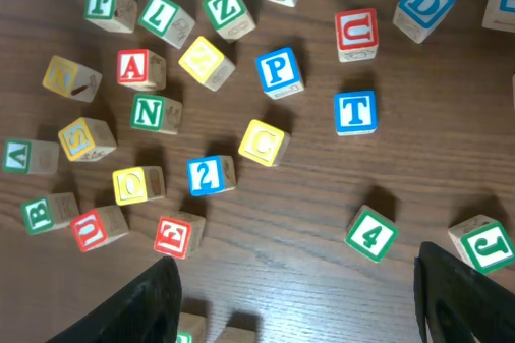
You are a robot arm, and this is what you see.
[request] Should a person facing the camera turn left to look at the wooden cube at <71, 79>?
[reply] no
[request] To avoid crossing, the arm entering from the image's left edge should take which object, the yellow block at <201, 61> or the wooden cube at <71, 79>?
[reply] the wooden cube
